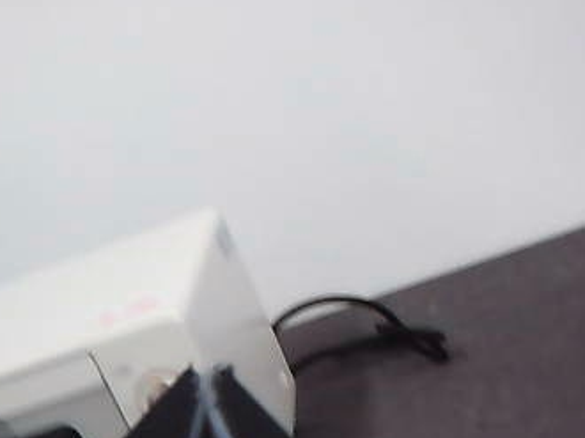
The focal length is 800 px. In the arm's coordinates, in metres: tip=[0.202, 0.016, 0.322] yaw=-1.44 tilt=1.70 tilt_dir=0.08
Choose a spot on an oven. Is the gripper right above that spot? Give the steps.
Oven: pixel (55, 325)
Spot straight below the gripper: below the image
Error right in the image ≈ -0.144 m
Error up in the image ≈ 0.392 m
Image right, in the arm's axes = (cos(yaw), sin(yaw)) = (cos(-1.44), sin(-1.44)) = (0.130, -0.991)
Image up, in the arm's axes = (-sin(yaw), cos(yaw)) = (0.991, 0.130)
Move = error right × image right + error up × image up = -0.144 × (0.130, -0.991) + 0.392 × (0.991, 0.130) = (0.370, 0.194) m
Target = tip + move = (0.202, 0.016) + (0.370, 0.194) = (0.572, 0.210) m
Length of the move = √(0.370² + 0.194²) = 0.418 m
Lined up (within 0.02 m)? 0.418 ≥ 0.02, so no
